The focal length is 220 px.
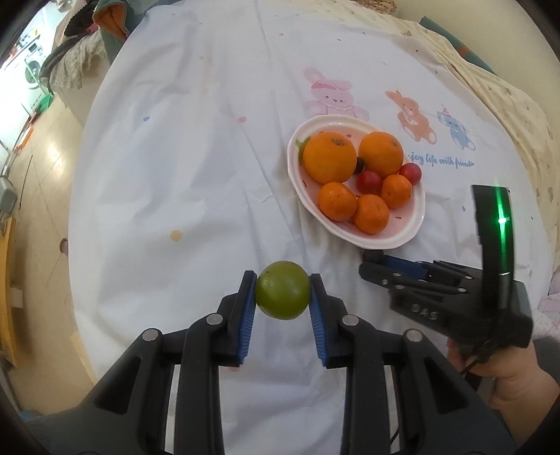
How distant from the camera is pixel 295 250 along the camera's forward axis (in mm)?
208

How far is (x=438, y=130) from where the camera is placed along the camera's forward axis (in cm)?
33.4

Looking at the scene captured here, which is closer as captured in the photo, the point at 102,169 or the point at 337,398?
the point at 337,398

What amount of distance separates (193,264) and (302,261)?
0.335 ft

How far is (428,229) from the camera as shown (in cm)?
25.1

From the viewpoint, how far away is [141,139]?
8.08 inches

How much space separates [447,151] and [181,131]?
46.1cm

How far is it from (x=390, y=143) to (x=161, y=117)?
297mm

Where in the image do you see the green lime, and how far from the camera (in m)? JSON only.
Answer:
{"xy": [282, 295], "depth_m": 0.103}

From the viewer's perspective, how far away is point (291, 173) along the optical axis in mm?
221

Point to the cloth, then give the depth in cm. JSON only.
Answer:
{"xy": [210, 175], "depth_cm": 20.8}

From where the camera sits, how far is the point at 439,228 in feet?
0.834

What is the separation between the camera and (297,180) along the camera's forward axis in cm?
22.3

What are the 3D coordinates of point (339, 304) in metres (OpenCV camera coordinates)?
(0.026, 0.036, 0.090)

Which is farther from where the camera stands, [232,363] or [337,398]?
[337,398]

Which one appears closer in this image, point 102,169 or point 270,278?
point 270,278

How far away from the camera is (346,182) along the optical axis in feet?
0.864

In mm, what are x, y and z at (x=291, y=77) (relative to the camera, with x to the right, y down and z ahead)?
(17, -248, 302)

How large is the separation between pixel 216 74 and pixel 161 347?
0.357 m
